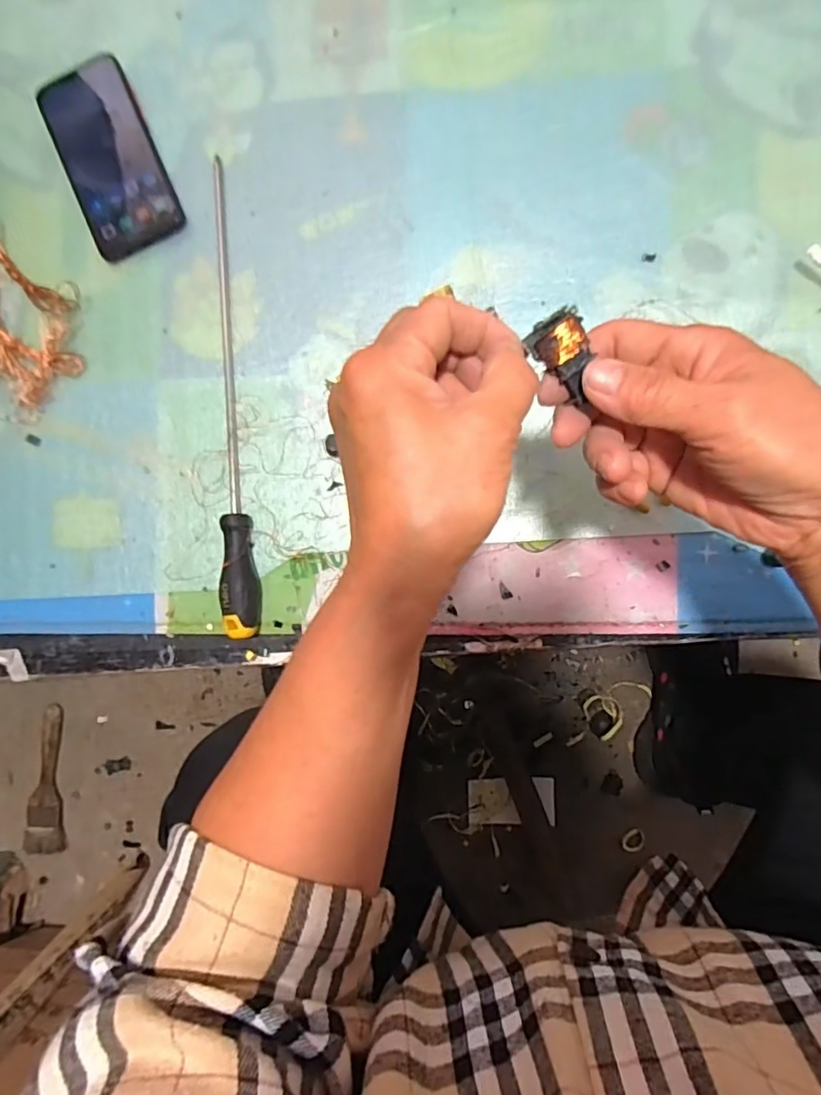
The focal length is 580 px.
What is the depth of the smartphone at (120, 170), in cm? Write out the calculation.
Opposite edges: (72, 69), (147, 247)
True size parallel to the image plane ≈ 16.1 cm
Size in the image = sqrt((147 - 72)^2 + (247 - 69)^2) = 193 px
Distance = focal length * true size / size in the image = 580 * 16.1 / 193 = 48.4 cm
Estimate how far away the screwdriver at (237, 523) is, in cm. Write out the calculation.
Opposite edges: (222, 162), (228, 638)
True size parallel to the image plane ≈ 37.8 cm
Size in the image = sqrt((228 - 222)^2 + (638 - 162)^2) = 476 px
Distance = focal length * true size / size in the image = 580 * 37.8 / 476 = 46.1 cm
